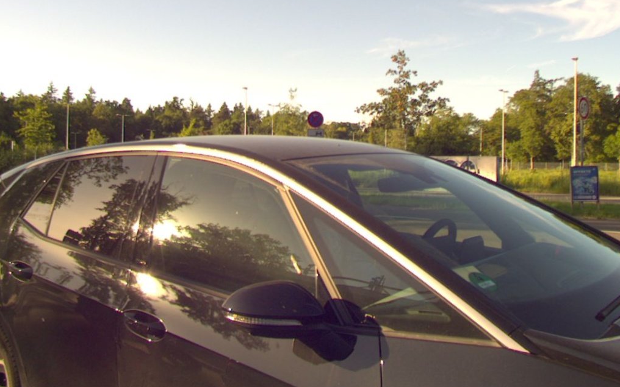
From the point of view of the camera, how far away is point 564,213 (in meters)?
2.73

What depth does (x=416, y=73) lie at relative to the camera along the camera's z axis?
29.4m

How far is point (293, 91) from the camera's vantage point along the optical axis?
182 feet

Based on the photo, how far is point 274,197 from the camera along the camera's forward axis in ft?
10.1

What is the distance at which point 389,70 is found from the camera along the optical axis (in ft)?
96.5

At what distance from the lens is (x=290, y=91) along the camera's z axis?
55.4 m

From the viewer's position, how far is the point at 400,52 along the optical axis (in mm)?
28921

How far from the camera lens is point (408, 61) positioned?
28.6 metres
